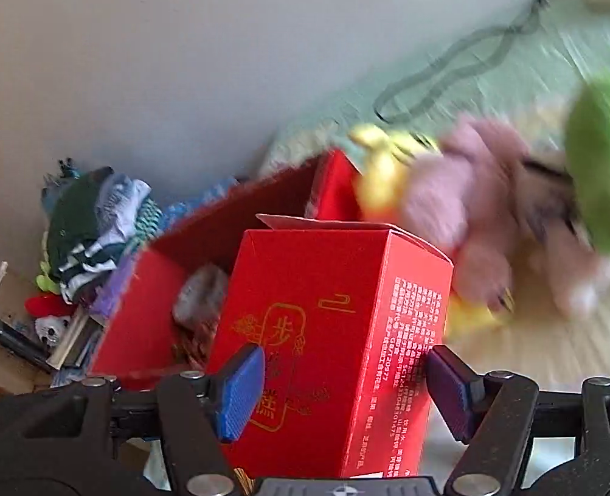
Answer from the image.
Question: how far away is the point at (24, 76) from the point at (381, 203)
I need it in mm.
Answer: about 907 mm

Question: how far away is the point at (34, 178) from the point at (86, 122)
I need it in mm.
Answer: about 321 mm

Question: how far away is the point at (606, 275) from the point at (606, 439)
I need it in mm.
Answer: about 219 mm

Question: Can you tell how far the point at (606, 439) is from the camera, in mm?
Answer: about 58 mm

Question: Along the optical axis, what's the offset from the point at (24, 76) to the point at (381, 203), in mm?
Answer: about -507 mm

